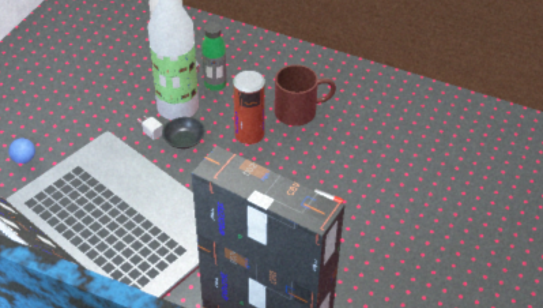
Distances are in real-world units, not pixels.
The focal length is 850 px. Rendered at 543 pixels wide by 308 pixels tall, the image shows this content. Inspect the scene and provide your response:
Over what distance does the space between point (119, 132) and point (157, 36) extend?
0.21m

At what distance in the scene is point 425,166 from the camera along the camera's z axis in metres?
1.48

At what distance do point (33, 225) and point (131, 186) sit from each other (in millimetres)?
172

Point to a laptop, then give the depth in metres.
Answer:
[100, 214], 1.383 metres

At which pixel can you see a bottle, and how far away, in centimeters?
[214,57], 154.6 centimeters

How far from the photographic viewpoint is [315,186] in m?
1.45

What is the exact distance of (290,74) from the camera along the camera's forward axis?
1.55 m

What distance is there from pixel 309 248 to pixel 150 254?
387 millimetres

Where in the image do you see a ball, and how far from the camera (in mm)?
(22, 150), 1444 mm

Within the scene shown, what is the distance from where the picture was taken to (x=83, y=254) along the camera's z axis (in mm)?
1331

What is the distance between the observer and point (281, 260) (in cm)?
107.8

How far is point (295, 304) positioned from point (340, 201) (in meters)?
0.32

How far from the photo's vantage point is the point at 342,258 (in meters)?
1.34

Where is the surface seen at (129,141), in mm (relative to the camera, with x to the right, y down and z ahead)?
(-249, -23, 1513)

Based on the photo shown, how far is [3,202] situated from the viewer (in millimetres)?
1344

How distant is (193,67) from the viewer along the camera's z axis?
1.49 metres

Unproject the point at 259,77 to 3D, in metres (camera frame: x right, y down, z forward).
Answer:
(-0.021, -0.130, 1.433)
